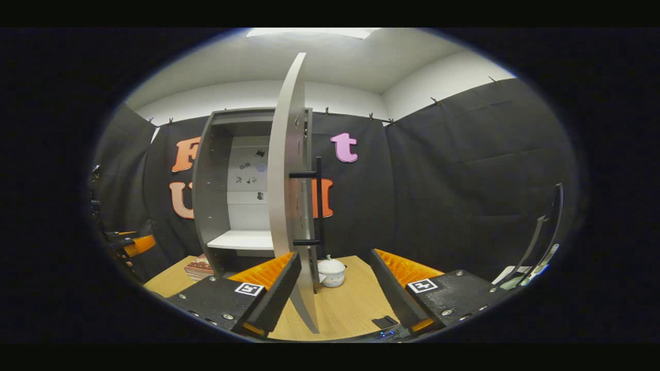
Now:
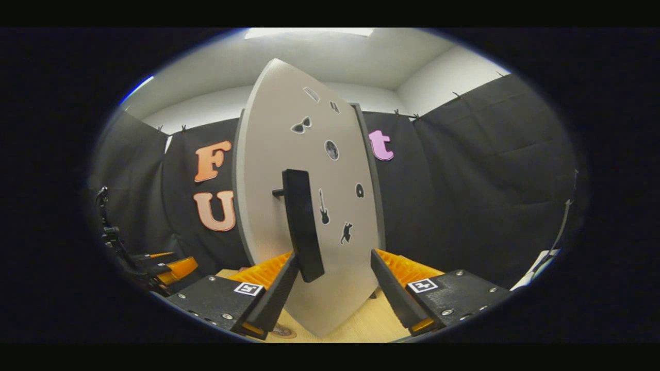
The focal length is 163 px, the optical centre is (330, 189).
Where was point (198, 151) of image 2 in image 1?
[178, 144]
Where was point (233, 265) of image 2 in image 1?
[196, 250]
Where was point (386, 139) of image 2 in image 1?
[353, 142]
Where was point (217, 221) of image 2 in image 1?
[186, 209]
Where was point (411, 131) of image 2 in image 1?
[381, 135]
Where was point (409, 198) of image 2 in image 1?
[367, 201]
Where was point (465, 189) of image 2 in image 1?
[426, 197]
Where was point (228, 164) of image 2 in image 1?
[201, 157]
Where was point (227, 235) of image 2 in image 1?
[192, 222]
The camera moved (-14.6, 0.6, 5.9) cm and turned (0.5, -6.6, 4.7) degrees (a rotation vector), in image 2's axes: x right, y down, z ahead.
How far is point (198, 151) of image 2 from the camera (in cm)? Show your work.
In image 1: (178, 144)
Lens distortion: too large to triangulate
Depth by eye: about 74.4 cm
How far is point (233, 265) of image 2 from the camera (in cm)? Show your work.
In image 1: (196, 250)
Lens distortion: too large to triangulate
Depth by eye: about 71.2 cm
